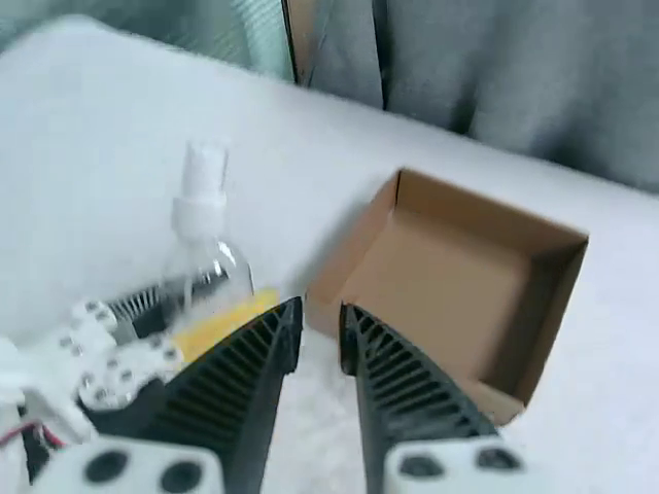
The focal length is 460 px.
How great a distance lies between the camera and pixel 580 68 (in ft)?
1.325

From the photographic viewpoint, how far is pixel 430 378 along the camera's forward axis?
10.0 cm

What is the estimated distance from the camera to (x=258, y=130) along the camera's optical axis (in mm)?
522

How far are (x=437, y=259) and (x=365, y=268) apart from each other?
66 millimetres

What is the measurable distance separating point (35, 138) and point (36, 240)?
0.491 feet

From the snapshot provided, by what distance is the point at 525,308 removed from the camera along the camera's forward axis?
15.12 inches

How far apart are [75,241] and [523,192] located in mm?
430

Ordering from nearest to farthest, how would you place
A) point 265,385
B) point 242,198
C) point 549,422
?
point 265,385 → point 549,422 → point 242,198

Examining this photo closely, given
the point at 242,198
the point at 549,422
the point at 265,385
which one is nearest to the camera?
the point at 265,385

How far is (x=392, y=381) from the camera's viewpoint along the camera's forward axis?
0.327 feet

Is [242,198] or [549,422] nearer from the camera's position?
[549,422]

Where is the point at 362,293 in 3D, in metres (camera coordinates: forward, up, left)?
(0.393, -0.040, -0.018)

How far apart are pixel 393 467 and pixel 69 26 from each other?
765 mm

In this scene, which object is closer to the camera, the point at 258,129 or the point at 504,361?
the point at 504,361

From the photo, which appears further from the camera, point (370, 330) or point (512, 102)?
point (512, 102)

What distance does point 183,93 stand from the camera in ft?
1.810

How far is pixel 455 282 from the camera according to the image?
1.320ft

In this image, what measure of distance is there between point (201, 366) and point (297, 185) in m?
0.383

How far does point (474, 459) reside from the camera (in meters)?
0.076

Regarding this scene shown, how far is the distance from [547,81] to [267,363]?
42.5 cm

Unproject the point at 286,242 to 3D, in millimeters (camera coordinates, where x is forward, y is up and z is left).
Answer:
(424, 4, 50)

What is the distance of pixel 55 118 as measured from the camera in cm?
52.6

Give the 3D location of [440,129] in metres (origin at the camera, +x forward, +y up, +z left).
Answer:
(0.535, 0.136, -0.113)
